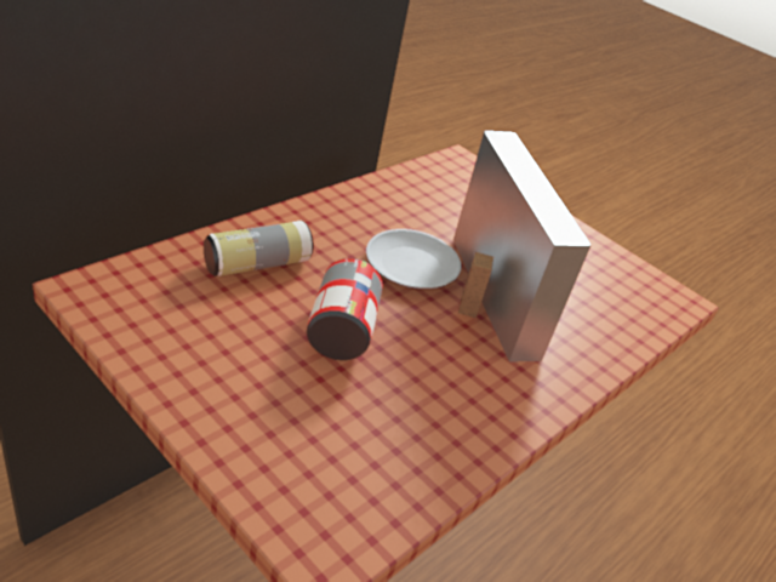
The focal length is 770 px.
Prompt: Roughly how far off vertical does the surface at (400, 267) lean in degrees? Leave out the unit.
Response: 90

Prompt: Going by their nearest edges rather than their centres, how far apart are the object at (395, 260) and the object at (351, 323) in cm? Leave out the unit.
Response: 5.1

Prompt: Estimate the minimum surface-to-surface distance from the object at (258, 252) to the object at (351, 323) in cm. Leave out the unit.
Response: 6.1

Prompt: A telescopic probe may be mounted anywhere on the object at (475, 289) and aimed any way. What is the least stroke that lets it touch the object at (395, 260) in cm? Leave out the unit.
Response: 2.2

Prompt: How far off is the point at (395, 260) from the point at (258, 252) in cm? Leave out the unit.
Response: 20.1

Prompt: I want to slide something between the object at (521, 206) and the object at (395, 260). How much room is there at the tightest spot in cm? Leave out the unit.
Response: 1.4

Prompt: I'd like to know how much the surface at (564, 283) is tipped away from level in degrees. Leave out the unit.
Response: 90

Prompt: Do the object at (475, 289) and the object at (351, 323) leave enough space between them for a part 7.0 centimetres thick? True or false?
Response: true

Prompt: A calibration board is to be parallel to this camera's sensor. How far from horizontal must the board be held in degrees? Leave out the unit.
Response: 52

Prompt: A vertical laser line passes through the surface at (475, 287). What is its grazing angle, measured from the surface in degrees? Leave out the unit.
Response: 0

